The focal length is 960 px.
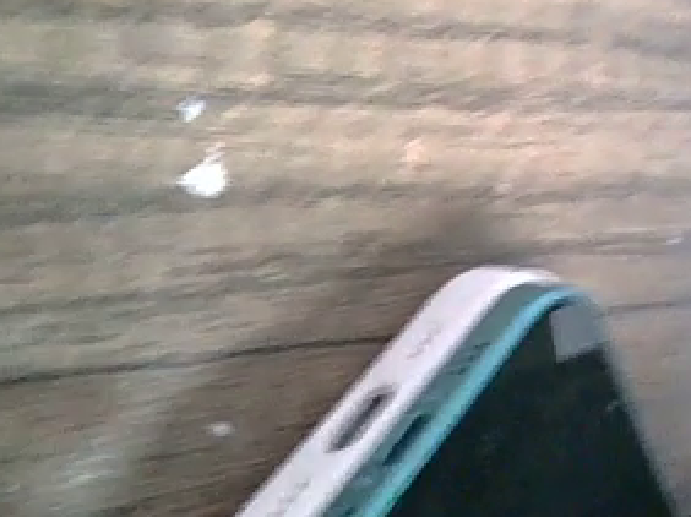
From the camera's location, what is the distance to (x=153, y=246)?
114mm

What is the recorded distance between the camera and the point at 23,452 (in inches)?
4.19

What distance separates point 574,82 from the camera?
0.155 meters

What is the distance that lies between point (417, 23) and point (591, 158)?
4.2cm

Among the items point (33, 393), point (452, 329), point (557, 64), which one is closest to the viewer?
point (33, 393)

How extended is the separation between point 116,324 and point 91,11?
0.034 meters

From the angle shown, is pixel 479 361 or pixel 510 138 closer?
pixel 479 361

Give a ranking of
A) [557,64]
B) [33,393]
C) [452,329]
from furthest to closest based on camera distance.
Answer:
[557,64] > [452,329] > [33,393]

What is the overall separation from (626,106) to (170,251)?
87mm

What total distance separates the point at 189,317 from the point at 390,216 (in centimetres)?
3.3

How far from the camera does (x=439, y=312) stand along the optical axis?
134mm

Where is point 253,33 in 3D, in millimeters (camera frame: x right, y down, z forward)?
(-10, -27, 120)

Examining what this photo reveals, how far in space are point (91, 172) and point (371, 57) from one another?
0.135 ft

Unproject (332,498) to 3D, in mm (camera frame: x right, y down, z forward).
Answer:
(-2, 29, 114)

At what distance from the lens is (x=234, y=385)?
12.1 cm

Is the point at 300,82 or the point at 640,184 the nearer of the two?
the point at 300,82

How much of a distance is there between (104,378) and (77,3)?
40 millimetres

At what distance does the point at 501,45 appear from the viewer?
14.5cm

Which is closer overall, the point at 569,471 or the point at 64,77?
the point at 64,77

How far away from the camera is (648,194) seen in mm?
169

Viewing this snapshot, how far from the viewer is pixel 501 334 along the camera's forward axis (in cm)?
12.2

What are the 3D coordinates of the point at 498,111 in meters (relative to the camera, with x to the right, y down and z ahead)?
(0.023, -0.022, 0.145)

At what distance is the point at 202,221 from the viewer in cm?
11.7
